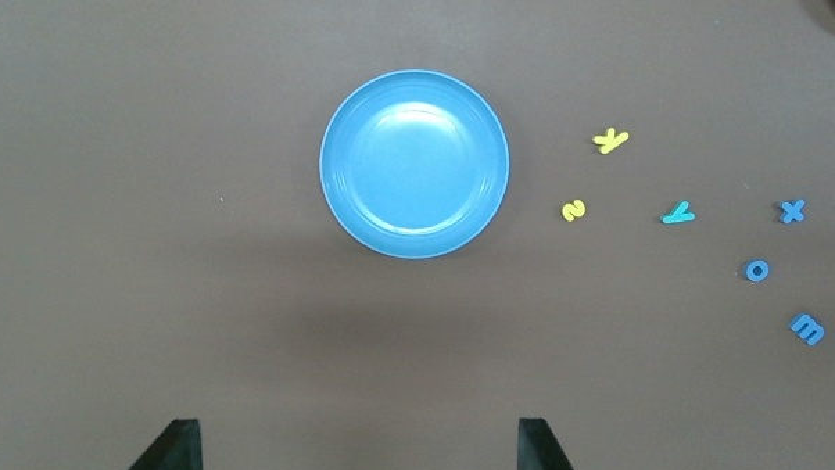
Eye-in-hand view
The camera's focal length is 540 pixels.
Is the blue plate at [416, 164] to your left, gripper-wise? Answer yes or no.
no

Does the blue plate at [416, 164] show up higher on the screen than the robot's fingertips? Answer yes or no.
Yes.

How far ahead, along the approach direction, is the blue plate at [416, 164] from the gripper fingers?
About 16.7 inches along the axis.

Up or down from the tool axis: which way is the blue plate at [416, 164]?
It's up.

